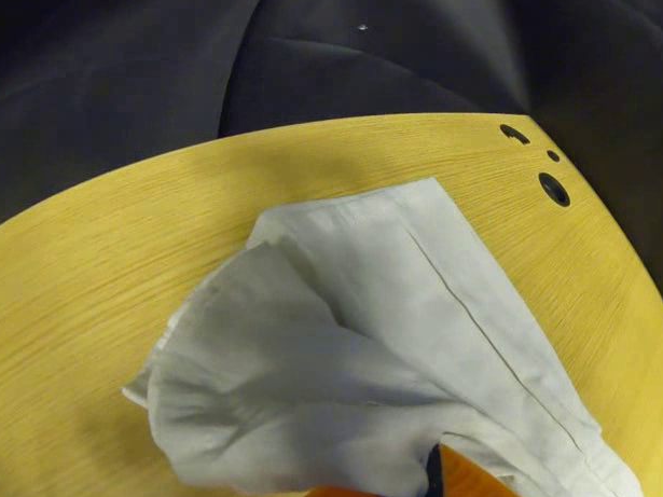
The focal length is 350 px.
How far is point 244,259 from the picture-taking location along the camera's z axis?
18.1 centimetres

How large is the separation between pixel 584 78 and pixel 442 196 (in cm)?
30.9

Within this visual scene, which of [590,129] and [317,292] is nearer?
[317,292]

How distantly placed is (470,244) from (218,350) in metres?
0.194

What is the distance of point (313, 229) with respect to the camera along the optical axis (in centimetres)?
21.2

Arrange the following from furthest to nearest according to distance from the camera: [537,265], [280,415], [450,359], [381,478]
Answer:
[537,265], [450,359], [280,415], [381,478]

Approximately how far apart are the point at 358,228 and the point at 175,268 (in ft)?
0.383

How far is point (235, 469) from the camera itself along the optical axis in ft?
0.377

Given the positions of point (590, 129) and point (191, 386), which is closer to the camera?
point (191, 386)

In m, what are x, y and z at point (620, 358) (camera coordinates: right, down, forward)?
(0.281, 0.116, 0.234)

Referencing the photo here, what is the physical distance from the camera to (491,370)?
0.190 metres

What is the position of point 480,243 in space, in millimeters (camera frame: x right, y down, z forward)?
(114, -7, 250)

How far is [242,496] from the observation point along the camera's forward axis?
0.403 feet

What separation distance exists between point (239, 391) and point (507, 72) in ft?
1.745

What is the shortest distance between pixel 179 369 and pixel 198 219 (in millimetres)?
99

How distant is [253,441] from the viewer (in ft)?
0.391

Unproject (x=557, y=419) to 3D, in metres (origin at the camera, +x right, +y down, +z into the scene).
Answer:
(0.157, 0.138, 0.178)

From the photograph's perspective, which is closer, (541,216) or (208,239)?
(208,239)

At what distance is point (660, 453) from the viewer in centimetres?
18.0

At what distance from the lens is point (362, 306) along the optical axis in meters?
0.194

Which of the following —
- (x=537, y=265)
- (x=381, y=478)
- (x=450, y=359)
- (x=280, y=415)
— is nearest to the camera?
(x=381, y=478)

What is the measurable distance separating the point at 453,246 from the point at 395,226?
4.7cm

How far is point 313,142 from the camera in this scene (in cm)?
26.4
